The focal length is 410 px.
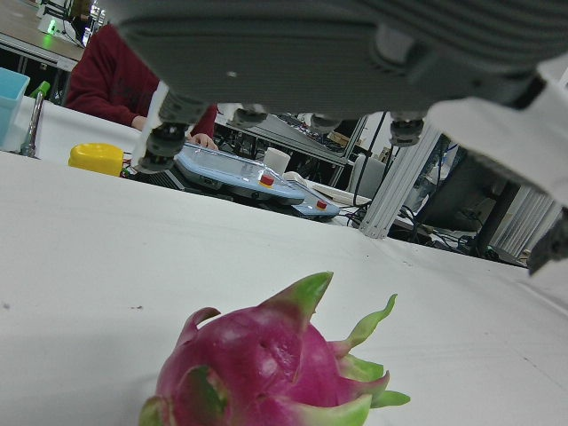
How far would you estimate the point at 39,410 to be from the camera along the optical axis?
9.28 inches

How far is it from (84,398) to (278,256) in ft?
1.171

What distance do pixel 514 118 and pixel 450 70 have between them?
1.8cm

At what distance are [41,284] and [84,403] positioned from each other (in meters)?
0.124

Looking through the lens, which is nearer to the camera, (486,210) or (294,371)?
(294,371)

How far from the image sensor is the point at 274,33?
0.081 m

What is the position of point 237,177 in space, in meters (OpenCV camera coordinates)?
(-0.098, -0.069, 0.833)

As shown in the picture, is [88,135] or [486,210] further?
[486,210]

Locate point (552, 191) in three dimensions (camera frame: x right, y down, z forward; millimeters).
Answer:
(59, -4, 90)

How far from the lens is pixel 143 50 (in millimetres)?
88

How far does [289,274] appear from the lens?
0.553 metres

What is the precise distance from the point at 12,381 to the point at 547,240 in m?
0.294

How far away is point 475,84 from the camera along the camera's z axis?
7.7cm

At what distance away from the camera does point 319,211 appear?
3.621 feet

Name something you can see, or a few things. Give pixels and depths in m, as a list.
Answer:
- fruit [265,374]: 0.205 m

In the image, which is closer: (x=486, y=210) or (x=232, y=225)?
(x=232, y=225)

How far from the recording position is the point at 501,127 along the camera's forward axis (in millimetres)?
84

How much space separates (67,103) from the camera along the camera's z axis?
133.0 cm
